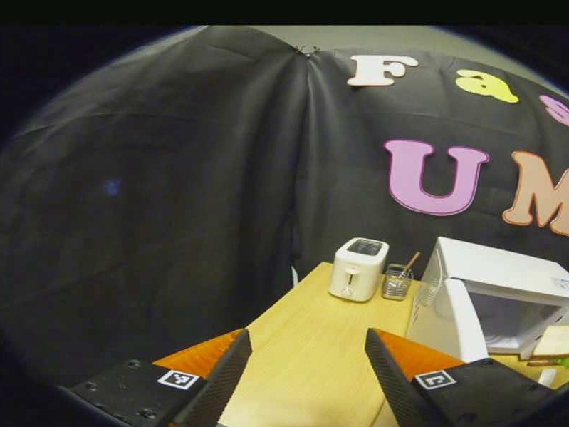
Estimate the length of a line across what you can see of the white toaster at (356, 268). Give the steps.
Real span ≈ 13.5 cm
Edge pixels: (332, 262), (380, 274)
Apparent span = √((380 − 332)² + (274 − 262)²) = 49 px
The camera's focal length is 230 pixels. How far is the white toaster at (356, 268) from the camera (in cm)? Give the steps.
Depth = focal length × real span ÷ apparent span = 230 × 13.5 ÷ 49 = 63.4 cm
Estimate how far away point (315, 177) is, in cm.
80.0
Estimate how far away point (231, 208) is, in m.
0.63
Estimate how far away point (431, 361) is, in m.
0.09
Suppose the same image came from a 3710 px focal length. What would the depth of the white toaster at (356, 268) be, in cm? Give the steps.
Depth = focal length × real span ÷ apparent span = 3710 × 13.5 ÷ 49 = 1022.1 cm
